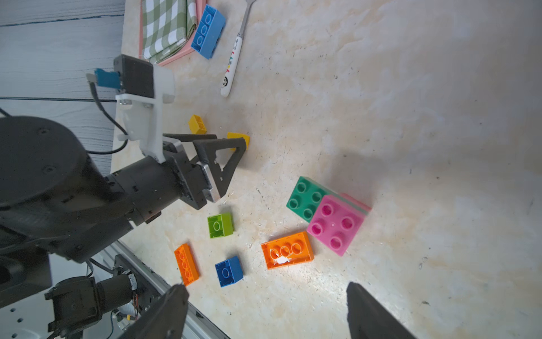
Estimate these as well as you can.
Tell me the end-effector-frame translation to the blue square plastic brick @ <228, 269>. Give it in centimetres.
left: 5.8 cm, down: 14.6 cm and forward: 13.3 cm

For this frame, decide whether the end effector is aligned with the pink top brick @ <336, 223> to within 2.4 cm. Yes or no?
no

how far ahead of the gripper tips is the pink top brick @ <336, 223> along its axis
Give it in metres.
0.064 m

